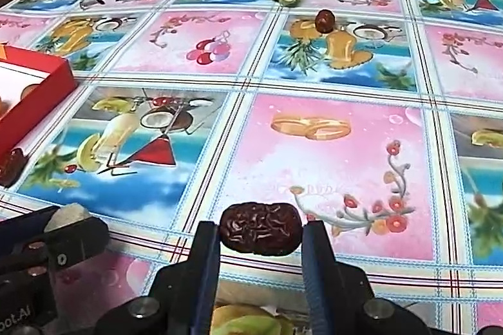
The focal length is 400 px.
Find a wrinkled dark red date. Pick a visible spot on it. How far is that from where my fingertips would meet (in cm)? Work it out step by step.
Where the fingertips would meet: at (260, 243), depth ≈ 12.9 cm
Wrinkled dark red date: at (249, 228), depth ≈ 11.0 cm
Ahead = object depth - fingertip depth = 11.0 - 12.9 = -1.9 cm
Right of the fingertips ≈ -0.3 cm
Down from the fingertips ≈ -1.0 cm
Distance = sqrt(ahead^2 + right^2 + down^2) = sqrt((-1.9)^2 + (-0.3)^2 + (-1.0)^2) = 2.2 cm
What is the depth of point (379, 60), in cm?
31.7
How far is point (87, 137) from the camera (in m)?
0.27
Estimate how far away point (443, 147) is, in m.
0.23
